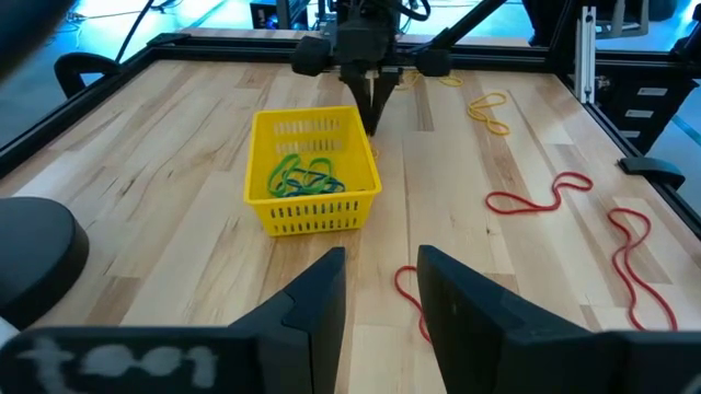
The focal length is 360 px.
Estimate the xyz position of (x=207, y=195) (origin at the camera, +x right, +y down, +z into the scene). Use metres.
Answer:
(-0.154, -0.006, 0.375)

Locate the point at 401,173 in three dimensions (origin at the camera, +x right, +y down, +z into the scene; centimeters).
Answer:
(5.5, -3.1, 40.6)

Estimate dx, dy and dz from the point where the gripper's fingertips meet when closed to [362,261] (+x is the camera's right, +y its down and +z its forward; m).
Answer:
(-0.002, 0.034, 0.203)

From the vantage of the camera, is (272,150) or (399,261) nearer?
(399,261)

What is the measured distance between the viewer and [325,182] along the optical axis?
0.380 m

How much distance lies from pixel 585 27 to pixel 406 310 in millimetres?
565

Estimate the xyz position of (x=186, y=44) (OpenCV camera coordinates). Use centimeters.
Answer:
(-32.1, -30.3, 68.0)

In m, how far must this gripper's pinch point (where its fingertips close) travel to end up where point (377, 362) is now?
0.166

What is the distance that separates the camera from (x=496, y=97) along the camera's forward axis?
1.814 ft

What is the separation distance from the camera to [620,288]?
0.293 meters

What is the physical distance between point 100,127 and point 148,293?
311 mm

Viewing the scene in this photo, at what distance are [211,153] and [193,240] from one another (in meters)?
0.143

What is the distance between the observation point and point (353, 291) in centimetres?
28.9

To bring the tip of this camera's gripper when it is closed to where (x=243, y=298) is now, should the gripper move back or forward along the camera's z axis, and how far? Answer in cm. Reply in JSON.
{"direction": "forward", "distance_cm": 17.4}

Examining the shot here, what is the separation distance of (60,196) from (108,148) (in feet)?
0.297

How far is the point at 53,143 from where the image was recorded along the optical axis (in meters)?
0.442

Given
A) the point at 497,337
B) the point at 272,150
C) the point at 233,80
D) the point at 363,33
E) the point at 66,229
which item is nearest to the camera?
the point at 497,337

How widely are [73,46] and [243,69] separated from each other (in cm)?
311.1

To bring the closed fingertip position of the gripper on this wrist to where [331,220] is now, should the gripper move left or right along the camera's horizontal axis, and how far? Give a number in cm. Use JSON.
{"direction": "left", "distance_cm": 2.9}

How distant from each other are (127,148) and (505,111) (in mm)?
515

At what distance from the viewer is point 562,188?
0.388 metres

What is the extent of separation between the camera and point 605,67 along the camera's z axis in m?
0.614

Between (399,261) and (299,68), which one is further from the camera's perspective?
(299,68)

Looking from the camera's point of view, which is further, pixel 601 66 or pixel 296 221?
pixel 601 66

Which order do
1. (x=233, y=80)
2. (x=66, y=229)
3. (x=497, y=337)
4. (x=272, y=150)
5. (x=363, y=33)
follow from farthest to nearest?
(x=233, y=80)
(x=272, y=150)
(x=363, y=33)
(x=66, y=229)
(x=497, y=337)

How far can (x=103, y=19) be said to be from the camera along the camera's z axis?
332.7 cm

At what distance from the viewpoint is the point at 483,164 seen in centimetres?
42.1
